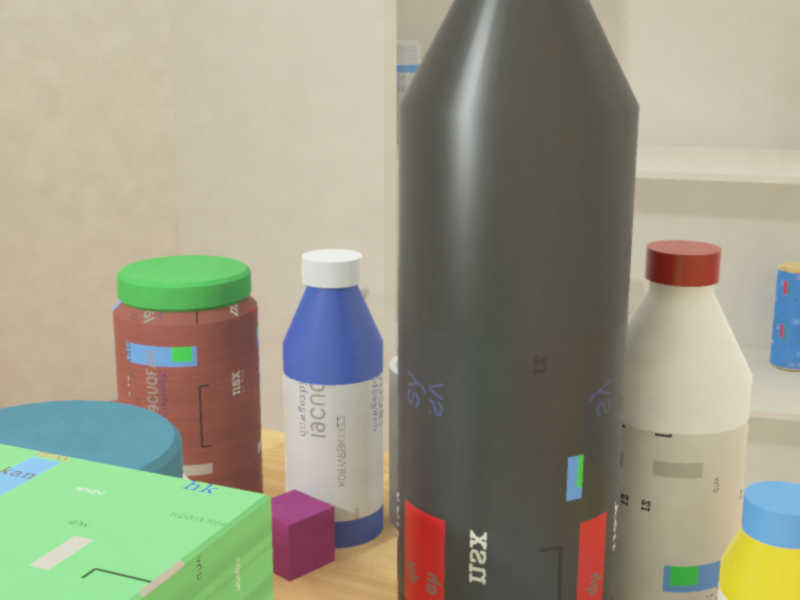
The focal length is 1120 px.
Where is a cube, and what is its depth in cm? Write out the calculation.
Position in the image: (301, 534)
Edge pixels: (302, 493), (304, 574)
Size in the image = √((304 - 302)² + (574 - 493)²) = 81 px
Physical size ≈ 4.0 cm
Depth = focal length × physical size / size in the image = 1120 × 4.0 / 81 = 55.3 cm
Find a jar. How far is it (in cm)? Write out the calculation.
Position in the image: (195, 360)
Edge pixels: (117, 377), (259, 373)
Size in the image = √((259 - 117)² + (377 - 373)²) = 142 px
Physical size ≈ 7.2 cm
Depth = focal length × physical size / size in the image = 1120 × 7.2 / 142 = 56.8 cm
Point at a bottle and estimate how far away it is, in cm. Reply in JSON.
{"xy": [680, 431], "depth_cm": 44.7}
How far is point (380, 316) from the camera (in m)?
1.08
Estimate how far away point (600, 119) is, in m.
0.38
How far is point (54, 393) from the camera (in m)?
2.87
